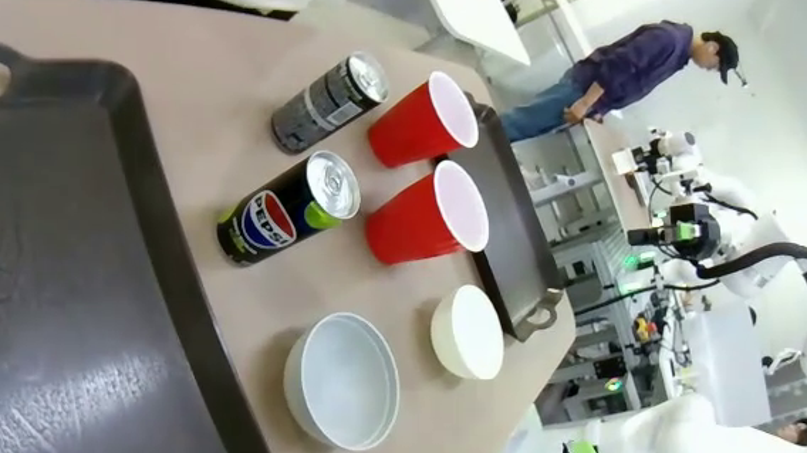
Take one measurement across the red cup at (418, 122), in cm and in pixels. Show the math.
Real size ~ 8.2 cm
Endpoints: (401, 101), (445, 153)
Apparent size = sqrt((445 - 401)**2 + (153 - 101)**2) = 68 px
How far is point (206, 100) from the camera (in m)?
0.431
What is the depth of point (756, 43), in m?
3.406
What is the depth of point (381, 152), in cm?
62.6
